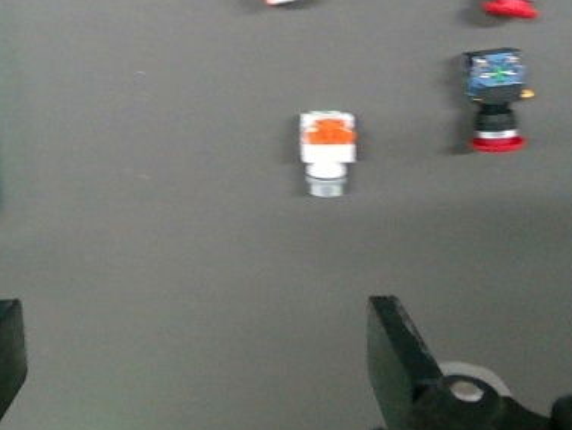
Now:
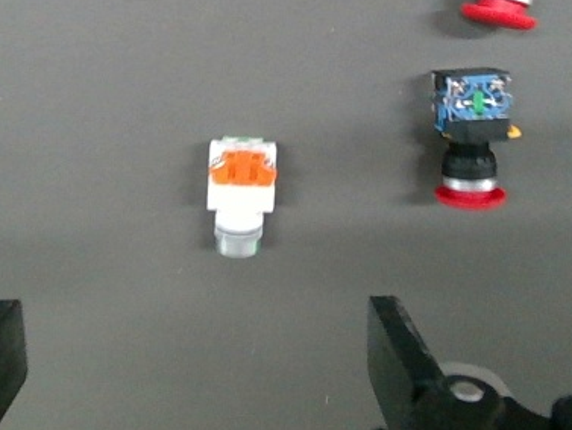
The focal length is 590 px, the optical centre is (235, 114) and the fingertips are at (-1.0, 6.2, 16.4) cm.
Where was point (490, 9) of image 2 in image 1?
[503, 5]
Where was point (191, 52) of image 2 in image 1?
[286, 50]
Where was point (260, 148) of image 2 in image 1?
[340, 116]
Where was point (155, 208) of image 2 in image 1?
[262, 167]
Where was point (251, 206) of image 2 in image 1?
[335, 159]
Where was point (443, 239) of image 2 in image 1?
[480, 179]
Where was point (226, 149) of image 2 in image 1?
[314, 119]
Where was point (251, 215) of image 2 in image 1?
[336, 165]
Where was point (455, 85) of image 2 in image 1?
[480, 62]
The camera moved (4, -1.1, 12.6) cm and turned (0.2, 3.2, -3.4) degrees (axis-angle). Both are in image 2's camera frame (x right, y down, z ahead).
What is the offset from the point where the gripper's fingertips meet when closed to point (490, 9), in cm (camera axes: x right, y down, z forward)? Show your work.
In image 1: (503, 5)
Lens distortion: small
With the camera's turn undone = (503, 5) rotated by (-0.2, -3.2, 3.4) degrees = (470, 24)
Shift in x = 470 − 490 = -20 px
Pixels from centre = 470 − 235 = 235 px
Depth = (focal length × move right − pixels from centre × move ahead) ÷ shift = (590 × 4 − 235 × 12.6) ÷ (-20) = (2360 − 2961) ÷ (-20) = -601 ÷ (-20) = 30.1 cm
Right of the camera = (x − centre x) × depth ÷ focal length = (490 − 235) × 30.1 ÷ 590 = 13.0 cm
Down from the camera = (y − centre y) × depth ÷ focal length = (9 − 114) × 30.1 ÷ 590 = -5.4 cm
Offset = (right, down, depth) − fingertips = (13.0, -5.4, 30.1) − (-1.0, 6.2, 16.4) = (14.0, -11.6, 13.7) cm
Between the fingers? no
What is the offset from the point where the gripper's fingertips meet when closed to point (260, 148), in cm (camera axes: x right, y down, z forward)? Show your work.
In image 1: (340, 116)
Lens distortion: small
With the camera's turn undone = (340, 116) rotated by (-0.2, -3.2, 3.4) degrees = (306, 123)
Shift in x = 306 − 260 = 46 px
Pixels from centre = 306 − 235 = 71 px
Depth = (focal length × move right − pixels from centre × move ahead) ÷ shift = (590 × 4 − 71 × 12.6) ÷ 46 = (2360 − 894.6) ÷ 46 = 1465.4 ÷ 46 = 31.9 cm
Right of the camera = (x − centre x) × depth ÷ focal length = (260 − 235) × 31.9 ÷ 590 = 1.4 cm
Down from the camera = (y − centre y) × depth ÷ focal length = (148 − 114) × 31.9 ÷ 590 = 1.8 cm
Offset = (right, down, depth) − fingertips = (1.4, 1.8, 31.9) − (-1.0, 6.2, 16.4) = (2.4, -4.4, 15.5) cm
Between the fingers? no
